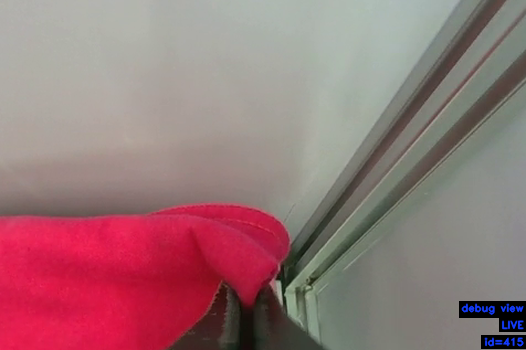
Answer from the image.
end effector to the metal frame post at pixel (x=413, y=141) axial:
7 cm
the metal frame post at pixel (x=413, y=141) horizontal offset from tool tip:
7 cm right
